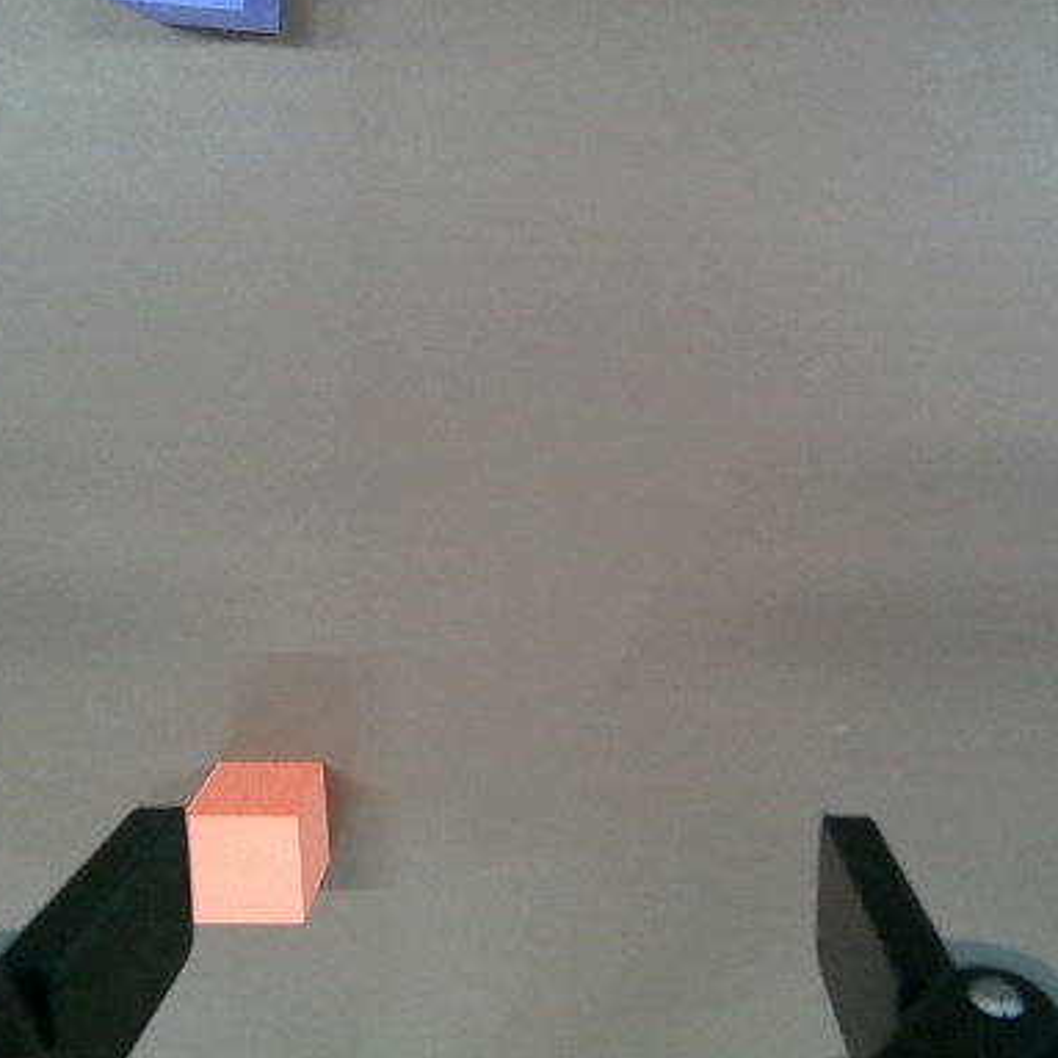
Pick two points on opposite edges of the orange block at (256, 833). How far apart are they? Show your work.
Real span ≈ 8.3 cm
Endpoints: (256, 763), (256, 924)
Apparent span = 924 - 763 = 161 px
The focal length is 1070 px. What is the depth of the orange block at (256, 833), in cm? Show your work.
Distance = focal length * real span / apparent span = 1070 * 8.3 / 161 = 55.2 cm
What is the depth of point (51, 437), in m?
0.56
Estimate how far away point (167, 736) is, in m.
0.60
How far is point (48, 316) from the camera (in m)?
0.55
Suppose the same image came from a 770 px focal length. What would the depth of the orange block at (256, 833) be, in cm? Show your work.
Distance = focal length * real span / apparent span = 770 * 8.3 / 161 = 39.7 cm
